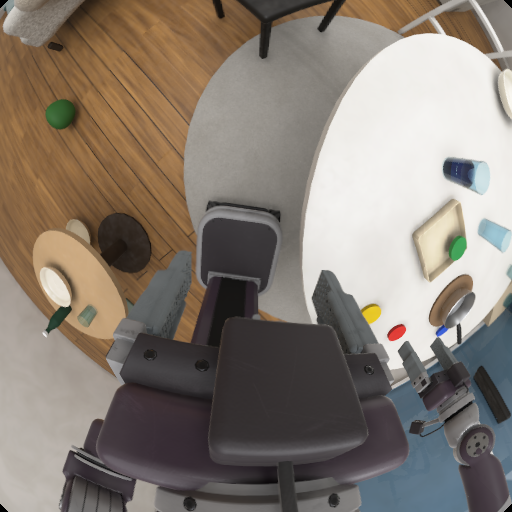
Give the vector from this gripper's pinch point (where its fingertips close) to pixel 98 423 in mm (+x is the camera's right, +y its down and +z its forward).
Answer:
(-260, 261, 50)

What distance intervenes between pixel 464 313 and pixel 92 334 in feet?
5.605

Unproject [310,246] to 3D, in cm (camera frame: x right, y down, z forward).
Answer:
(11.2, -2.0, 43.1)

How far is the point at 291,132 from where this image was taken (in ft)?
3.090

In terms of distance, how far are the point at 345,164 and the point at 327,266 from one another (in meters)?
0.219

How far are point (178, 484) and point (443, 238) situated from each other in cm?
65.1

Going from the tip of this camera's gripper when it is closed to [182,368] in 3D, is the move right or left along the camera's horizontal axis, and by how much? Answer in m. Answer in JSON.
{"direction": "left", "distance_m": 0.023}

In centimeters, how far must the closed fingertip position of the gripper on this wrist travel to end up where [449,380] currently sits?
35.8

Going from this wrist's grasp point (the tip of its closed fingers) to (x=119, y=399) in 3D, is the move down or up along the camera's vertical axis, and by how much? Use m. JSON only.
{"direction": "down", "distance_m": 0.025}

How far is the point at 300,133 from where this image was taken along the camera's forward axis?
0.943 meters

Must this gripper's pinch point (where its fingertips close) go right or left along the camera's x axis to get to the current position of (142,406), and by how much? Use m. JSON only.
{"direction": "left", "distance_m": 0.031}

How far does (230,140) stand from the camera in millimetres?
962

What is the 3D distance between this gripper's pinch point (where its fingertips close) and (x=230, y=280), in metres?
0.888

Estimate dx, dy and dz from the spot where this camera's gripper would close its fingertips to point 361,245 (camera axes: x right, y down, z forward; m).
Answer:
(0.231, -0.038, 0.272)

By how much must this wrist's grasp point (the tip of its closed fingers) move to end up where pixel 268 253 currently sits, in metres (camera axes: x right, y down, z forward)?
(0.059, -0.027, 0.852)

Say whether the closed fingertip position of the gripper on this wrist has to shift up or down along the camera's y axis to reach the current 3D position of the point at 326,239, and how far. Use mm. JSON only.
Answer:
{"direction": "up", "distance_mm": 49}

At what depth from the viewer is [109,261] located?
102.7cm

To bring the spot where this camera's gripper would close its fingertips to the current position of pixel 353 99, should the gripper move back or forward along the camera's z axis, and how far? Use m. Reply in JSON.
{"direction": "forward", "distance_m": 0.134}

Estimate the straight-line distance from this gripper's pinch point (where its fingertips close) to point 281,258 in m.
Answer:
1.126

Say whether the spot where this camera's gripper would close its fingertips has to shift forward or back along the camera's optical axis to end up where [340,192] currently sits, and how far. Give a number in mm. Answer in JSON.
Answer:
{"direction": "forward", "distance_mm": 220}
